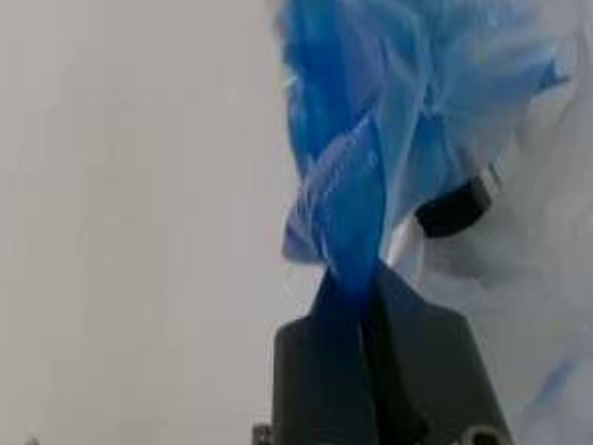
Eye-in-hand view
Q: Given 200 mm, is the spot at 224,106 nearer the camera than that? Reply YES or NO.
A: NO
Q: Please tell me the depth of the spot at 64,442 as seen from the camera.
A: 541 mm
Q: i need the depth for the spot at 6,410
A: 585 mm
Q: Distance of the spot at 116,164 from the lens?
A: 515 mm
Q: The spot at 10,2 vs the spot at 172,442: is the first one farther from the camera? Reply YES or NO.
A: YES
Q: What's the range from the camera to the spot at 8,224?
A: 587 mm
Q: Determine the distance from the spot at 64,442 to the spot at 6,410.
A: 83 mm
